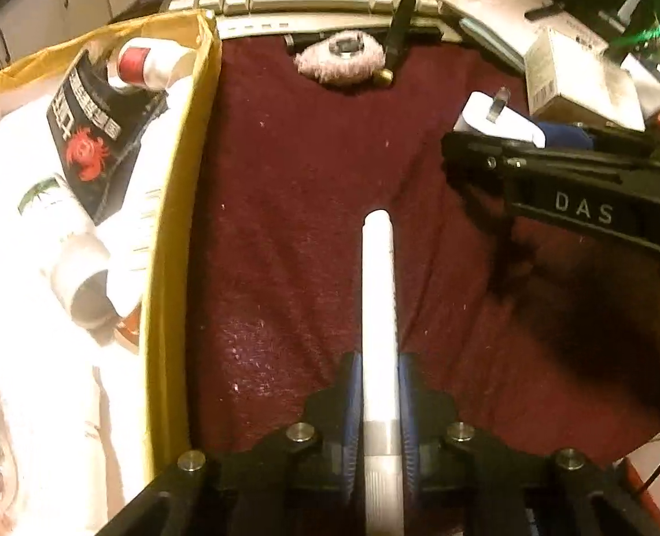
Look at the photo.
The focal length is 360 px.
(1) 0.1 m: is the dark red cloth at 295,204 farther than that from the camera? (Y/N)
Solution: Y.
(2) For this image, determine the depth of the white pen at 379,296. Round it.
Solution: 0.13 m.
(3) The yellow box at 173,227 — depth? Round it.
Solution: 0.12 m.
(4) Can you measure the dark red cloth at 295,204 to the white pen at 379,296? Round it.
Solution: 0.06 m.
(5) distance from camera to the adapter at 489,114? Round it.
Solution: 0.16 m.
